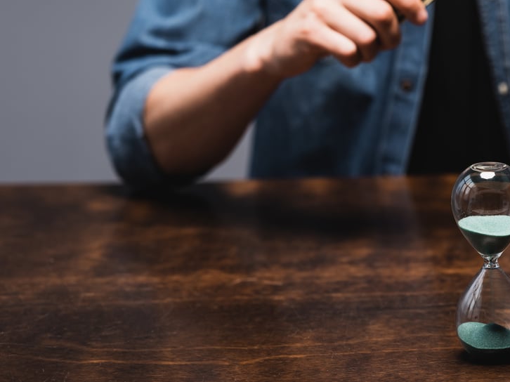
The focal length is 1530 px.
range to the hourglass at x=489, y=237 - 106 cm
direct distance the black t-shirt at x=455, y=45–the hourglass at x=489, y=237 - 62 cm
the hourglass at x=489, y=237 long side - 14 cm
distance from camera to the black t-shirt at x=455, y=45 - 167 cm
